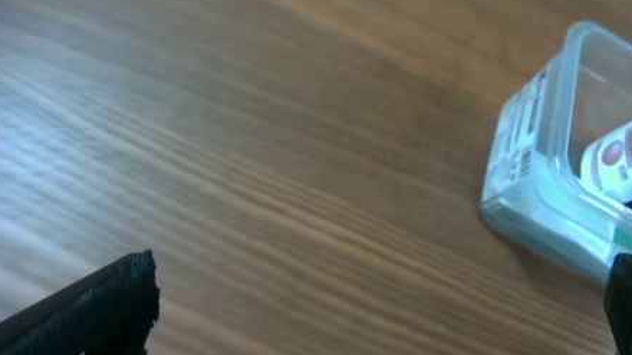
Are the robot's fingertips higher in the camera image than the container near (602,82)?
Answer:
no
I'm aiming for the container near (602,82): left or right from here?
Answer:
right
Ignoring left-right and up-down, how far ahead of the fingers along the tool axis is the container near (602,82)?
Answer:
0.237 m
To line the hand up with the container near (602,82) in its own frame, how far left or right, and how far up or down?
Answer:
right: 0.156 m; down: 0.056 m
